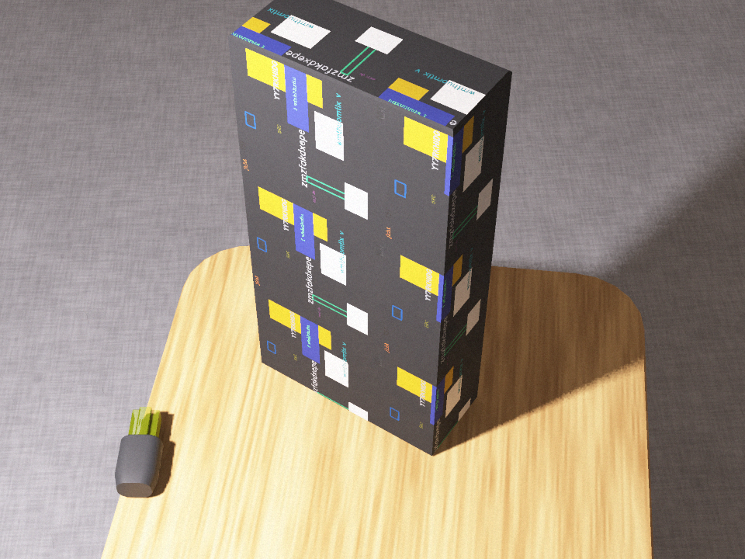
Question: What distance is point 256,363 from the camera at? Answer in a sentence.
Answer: It's about 55 cm away.

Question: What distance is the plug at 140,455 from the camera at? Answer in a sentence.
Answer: It's about 50 cm away.

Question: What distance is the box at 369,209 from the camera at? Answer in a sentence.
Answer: It's about 44 cm away.

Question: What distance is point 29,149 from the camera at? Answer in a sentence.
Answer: It's about 96 cm away.

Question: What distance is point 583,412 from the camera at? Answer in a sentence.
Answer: It's about 54 cm away.

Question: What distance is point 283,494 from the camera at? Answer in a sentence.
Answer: It's about 51 cm away.

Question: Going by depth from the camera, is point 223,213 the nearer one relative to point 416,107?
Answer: no

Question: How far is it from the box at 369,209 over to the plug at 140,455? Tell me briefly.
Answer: Roughly 15 cm in a straight line.

